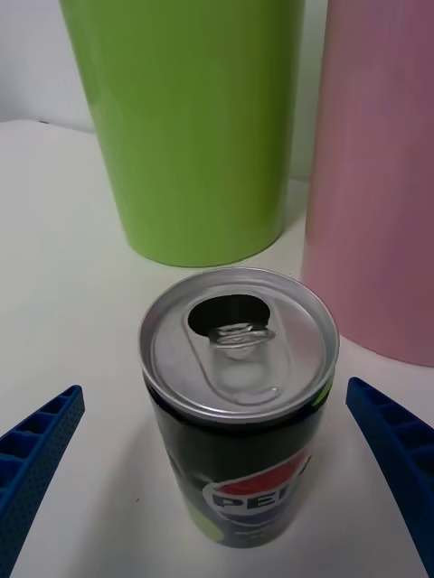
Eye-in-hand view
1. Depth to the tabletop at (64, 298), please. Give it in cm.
26 cm from the camera.
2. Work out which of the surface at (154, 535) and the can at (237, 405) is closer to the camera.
That's the can at (237, 405).
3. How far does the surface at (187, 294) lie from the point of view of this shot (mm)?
103 mm, roughly.
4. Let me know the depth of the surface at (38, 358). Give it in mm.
Roughly 221 mm.
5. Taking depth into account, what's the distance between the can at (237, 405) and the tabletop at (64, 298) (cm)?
22 cm
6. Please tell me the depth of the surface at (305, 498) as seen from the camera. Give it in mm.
Estimated at 153 mm.
